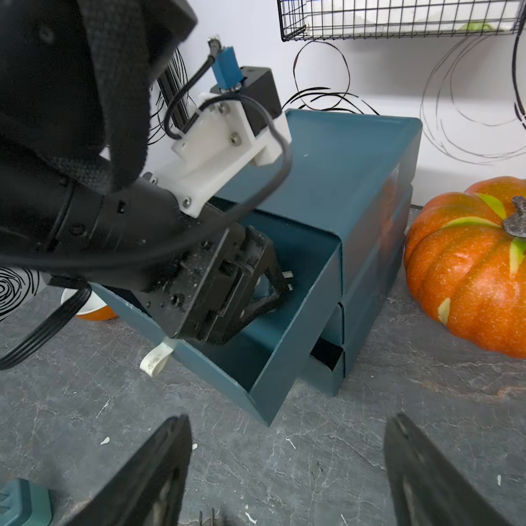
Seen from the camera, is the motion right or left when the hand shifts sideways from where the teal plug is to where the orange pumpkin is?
right
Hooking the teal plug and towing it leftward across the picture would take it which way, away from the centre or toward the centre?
away from the centre
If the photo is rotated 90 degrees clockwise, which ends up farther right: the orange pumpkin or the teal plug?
the orange pumpkin
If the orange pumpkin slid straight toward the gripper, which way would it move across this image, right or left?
left
